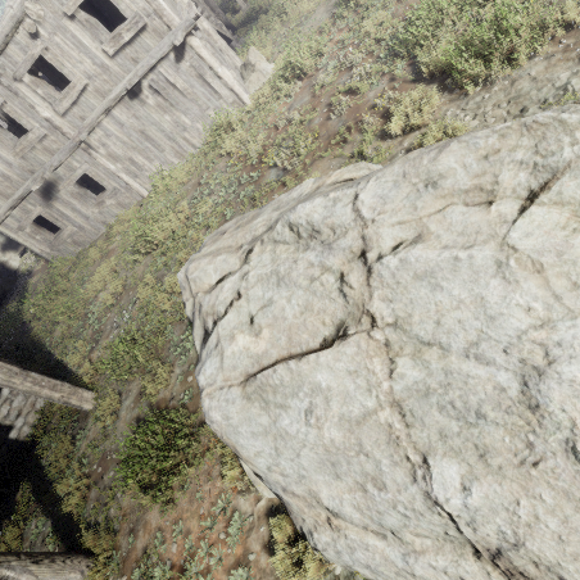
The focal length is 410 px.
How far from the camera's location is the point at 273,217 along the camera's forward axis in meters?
5.11

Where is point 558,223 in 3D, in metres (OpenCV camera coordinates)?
(1.90, -0.48, 2.96)

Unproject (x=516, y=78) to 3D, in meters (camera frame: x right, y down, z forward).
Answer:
(3.50, -3.29, 6.35)

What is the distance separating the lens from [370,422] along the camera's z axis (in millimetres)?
3667

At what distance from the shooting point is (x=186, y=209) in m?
10.6

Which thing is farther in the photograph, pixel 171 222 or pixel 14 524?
pixel 171 222

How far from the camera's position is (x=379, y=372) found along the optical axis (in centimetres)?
363

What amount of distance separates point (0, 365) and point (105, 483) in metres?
3.06

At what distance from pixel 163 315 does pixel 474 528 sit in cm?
735

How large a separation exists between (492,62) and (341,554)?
7.45 m

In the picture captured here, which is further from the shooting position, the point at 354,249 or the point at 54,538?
the point at 54,538

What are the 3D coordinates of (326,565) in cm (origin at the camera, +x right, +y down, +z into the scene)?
(38, 293, 457)

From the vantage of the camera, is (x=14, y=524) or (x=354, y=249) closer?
(x=354, y=249)

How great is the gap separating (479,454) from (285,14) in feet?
51.2

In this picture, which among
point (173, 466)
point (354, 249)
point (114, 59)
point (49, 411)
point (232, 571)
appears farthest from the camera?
point (114, 59)

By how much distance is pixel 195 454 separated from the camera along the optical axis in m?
6.55

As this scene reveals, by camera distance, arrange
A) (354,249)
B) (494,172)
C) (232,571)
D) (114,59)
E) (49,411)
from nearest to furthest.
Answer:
1. (494,172)
2. (354,249)
3. (232,571)
4. (49,411)
5. (114,59)

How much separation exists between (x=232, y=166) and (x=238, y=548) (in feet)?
28.1

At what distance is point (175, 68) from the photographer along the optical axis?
11.0 metres

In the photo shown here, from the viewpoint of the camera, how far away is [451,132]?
6.31 m

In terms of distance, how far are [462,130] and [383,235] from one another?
374 centimetres

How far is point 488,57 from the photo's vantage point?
6472 mm

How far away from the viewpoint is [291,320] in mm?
4346
